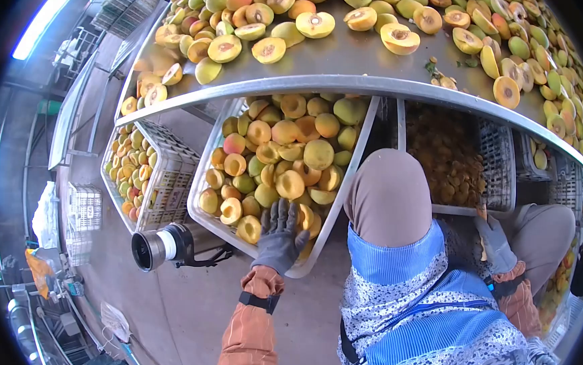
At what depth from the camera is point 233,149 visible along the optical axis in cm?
49.1

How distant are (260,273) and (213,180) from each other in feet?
0.94

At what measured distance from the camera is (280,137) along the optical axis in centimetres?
45.9

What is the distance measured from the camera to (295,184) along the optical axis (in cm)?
43.5

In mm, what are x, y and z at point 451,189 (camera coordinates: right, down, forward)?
(433, 11, 436)

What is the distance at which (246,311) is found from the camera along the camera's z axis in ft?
0.94

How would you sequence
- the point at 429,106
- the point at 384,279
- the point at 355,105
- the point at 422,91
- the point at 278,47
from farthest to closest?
the point at 429,106, the point at 355,105, the point at 278,47, the point at 384,279, the point at 422,91

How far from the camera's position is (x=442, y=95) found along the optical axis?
19.9 centimetres

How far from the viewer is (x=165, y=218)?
2.344 feet

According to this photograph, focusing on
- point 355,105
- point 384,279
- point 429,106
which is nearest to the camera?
point 384,279

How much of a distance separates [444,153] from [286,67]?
497mm

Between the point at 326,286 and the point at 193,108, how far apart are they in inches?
27.85

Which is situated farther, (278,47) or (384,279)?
(278,47)

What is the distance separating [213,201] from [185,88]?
0.936 feet

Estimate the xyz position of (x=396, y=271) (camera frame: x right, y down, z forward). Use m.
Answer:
(0.151, 0.126, 0.248)

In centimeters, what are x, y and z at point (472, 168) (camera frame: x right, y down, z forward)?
(54.6, -5.5, 44.3)

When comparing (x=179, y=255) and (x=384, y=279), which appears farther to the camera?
(x=179, y=255)

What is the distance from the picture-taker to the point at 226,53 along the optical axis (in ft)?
1.07

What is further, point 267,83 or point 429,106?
point 429,106

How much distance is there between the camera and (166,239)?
46.5 centimetres

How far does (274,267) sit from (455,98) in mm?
402

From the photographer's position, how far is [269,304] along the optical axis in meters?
0.32

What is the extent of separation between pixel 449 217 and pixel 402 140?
415 mm
